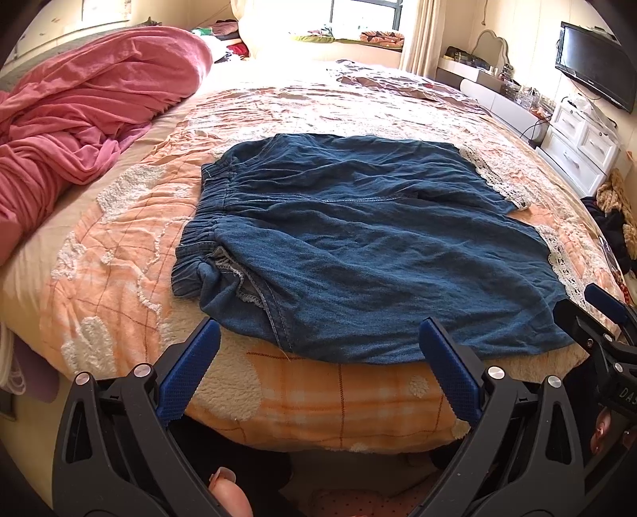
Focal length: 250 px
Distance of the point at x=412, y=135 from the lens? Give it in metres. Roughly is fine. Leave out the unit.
0.45
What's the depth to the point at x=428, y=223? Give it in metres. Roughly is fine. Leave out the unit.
0.25
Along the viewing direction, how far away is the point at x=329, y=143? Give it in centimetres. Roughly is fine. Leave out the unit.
35
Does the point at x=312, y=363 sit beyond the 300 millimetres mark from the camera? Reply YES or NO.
NO
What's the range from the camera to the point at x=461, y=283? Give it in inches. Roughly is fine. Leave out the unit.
8
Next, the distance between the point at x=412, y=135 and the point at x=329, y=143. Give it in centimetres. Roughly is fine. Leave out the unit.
22
